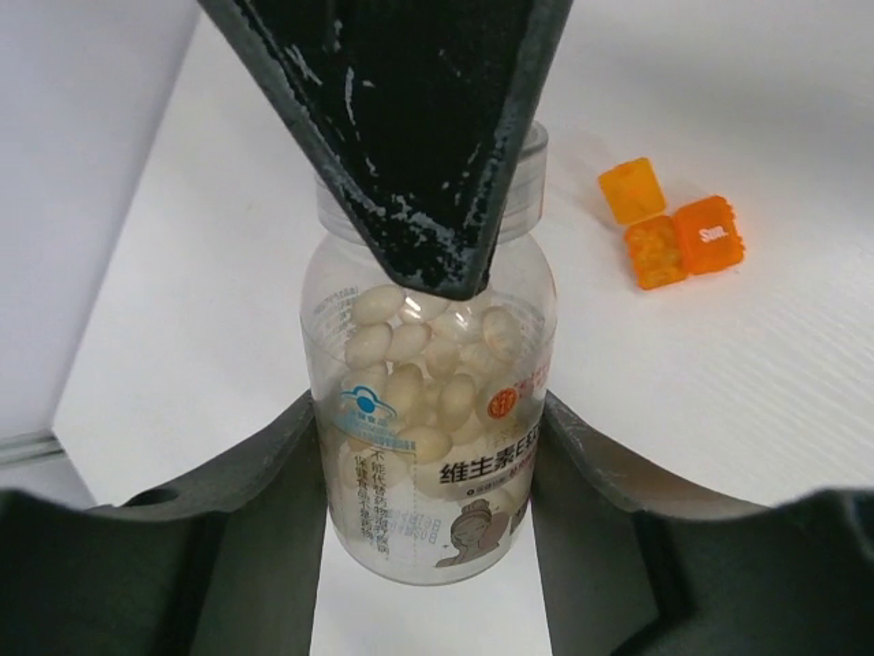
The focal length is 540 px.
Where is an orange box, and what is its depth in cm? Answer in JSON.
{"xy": [630, 185], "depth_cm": 29.2}
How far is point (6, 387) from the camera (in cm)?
65.6
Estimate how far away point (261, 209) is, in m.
0.50
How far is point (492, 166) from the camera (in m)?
0.07
